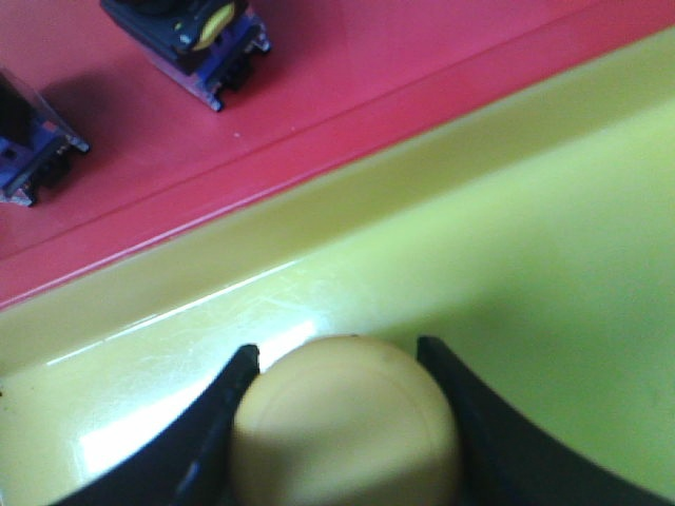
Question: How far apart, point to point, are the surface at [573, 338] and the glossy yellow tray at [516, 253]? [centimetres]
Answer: Around 3.0 cm.

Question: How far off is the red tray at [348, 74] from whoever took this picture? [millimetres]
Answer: Looks like 178 mm.

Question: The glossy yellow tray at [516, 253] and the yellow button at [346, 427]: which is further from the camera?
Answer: The glossy yellow tray, I'd say.

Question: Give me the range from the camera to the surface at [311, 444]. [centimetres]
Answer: That's 8.1 cm.

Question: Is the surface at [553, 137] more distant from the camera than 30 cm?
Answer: No.

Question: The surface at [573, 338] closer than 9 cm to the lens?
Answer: No.

